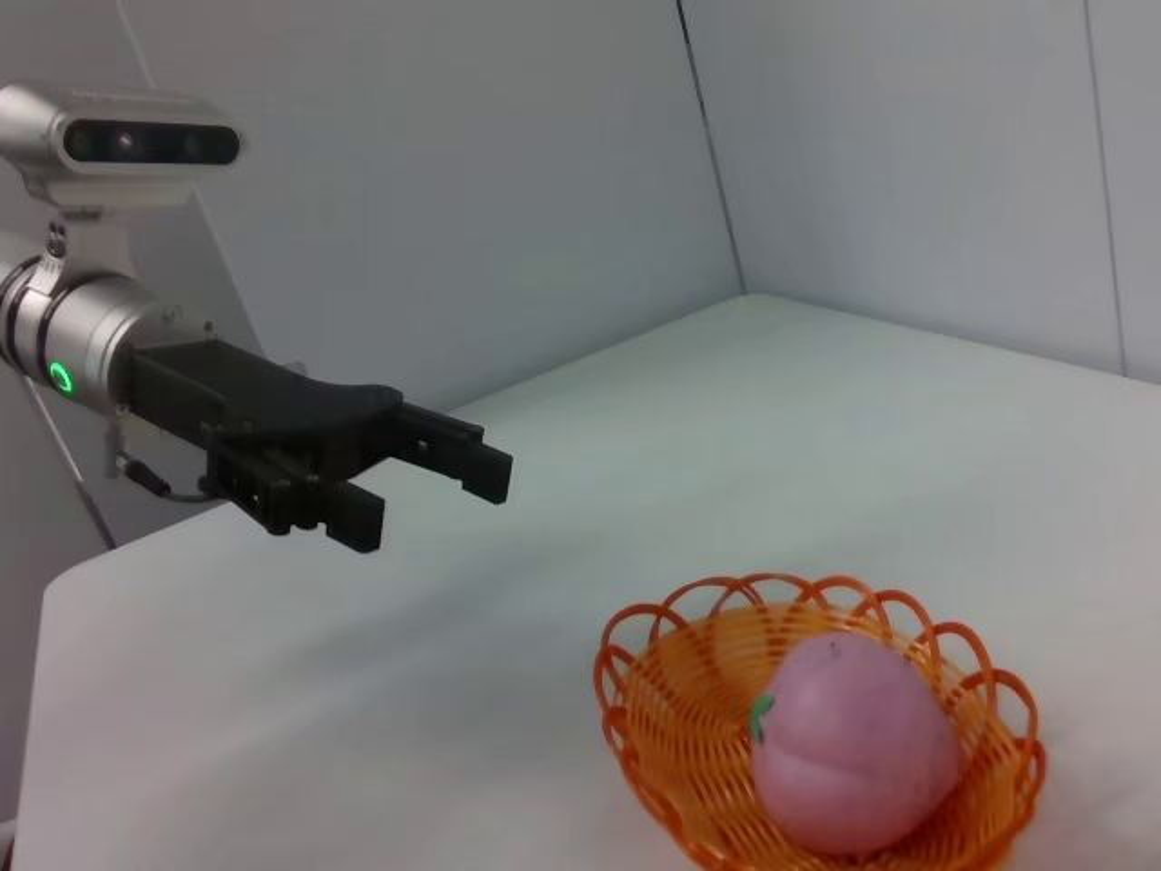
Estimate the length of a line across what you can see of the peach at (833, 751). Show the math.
Real size ≈ 6.2 cm
Edges: (763, 802), (929, 684)
Apparent size = sqrt((929 - 763)^2 + (802 - 684)^2) = 204 px
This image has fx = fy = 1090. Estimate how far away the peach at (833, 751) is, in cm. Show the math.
Distance = focal length * real size / apparent size = 1090 * 6.2 / 204 = 33.1 cm
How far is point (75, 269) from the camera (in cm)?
43.8
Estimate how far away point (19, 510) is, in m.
1.125
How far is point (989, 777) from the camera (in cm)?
33.5
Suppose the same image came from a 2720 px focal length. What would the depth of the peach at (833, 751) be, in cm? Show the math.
Distance = focal length * real size / apparent size = 2720 * 6.2 / 204 = 82.7 cm
